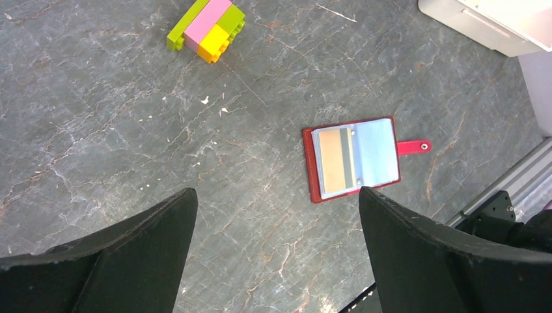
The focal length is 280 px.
The spot at (x=276, y=157) lies at roughly 37.3 centimeters from the camera.
Out of the spot at (x=216, y=252) and the spot at (x=434, y=29), the one further from the camera is the spot at (x=434, y=29).
In this image, the depth of the spot at (x=230, y=89) is roughly 35.0 centimeters.
